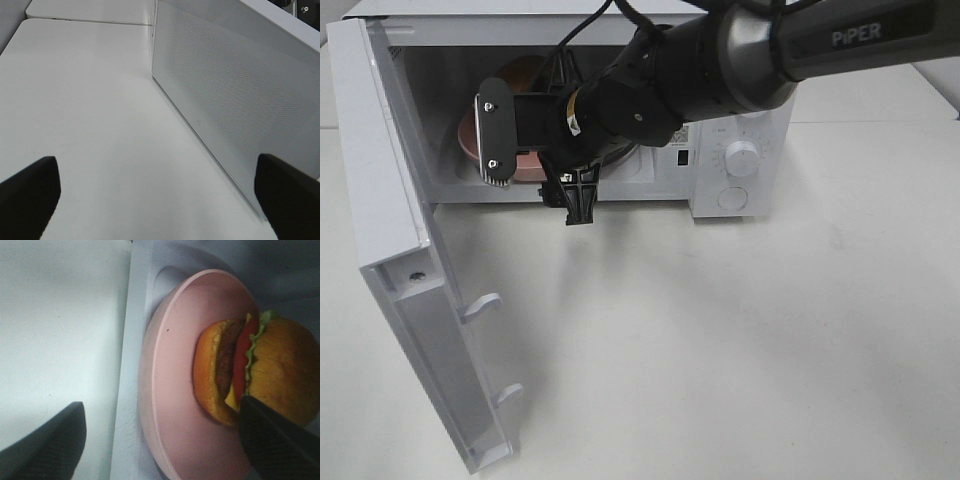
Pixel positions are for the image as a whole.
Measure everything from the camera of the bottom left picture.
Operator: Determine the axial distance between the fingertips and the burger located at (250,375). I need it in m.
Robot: The burger located at (250,375) is 0.082 m ahead.
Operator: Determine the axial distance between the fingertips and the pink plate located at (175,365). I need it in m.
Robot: The pink plate located at (175,365) is 0.111 m ahead.
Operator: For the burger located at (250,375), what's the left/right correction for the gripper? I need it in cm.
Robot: 7.6 cm right.
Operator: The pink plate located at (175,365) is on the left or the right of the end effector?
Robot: Right, no doubt.
